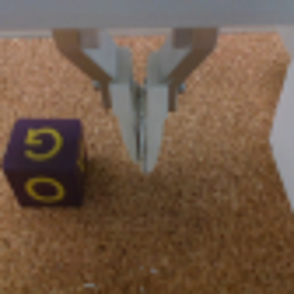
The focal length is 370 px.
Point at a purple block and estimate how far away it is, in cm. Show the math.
Location: (43, 159)
Edge pixels: (45, 120), (45, 204)
Span in the image = 204 − 120 = 84 px
Physical span ≈ 4.4 cm
Distance = focal length × physical span ÷ span in the image = 370 × 4.4 ÷ 84 = 19.4 cm
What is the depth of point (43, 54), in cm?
28.7
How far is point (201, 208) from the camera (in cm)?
20.3
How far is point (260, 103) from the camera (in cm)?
25.7
